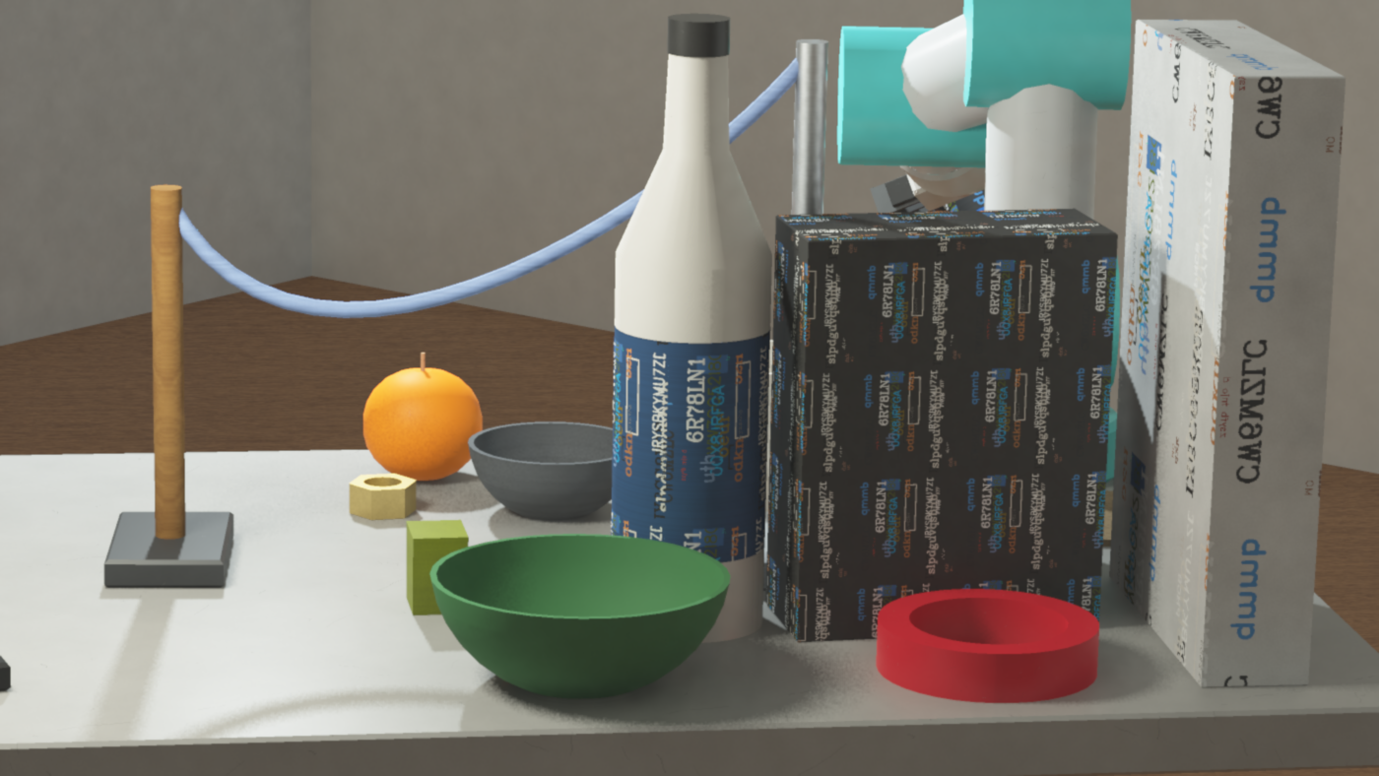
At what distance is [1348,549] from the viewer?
4.923 m

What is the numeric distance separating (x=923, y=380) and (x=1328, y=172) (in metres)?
0.223

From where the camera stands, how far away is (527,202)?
6160mm

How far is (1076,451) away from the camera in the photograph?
1.842m

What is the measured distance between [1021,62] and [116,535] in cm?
56.4

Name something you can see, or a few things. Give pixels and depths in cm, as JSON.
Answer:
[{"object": "box", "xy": [937, 411], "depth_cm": 182.1}, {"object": "bowl", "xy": [579, 590], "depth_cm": 182.2}]

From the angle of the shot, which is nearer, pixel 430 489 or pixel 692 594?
pixel 692 594

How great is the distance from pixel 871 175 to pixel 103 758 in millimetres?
4136

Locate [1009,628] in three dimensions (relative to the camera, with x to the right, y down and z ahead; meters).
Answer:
(0.156, 0.118, 1.832)

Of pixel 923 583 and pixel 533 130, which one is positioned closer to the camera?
pixel 923 583

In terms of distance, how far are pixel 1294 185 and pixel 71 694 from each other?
61.0cm

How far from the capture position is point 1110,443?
2131 mm

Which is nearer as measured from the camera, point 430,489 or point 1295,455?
point 1295,455

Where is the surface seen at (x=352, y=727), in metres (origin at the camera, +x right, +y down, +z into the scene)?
(-0.152, 0.153, 1.696)

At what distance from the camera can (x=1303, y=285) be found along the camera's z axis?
1736mm

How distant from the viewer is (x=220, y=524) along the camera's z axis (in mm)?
1964

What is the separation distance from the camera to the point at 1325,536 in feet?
16.357

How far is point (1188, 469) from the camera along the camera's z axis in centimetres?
179.5
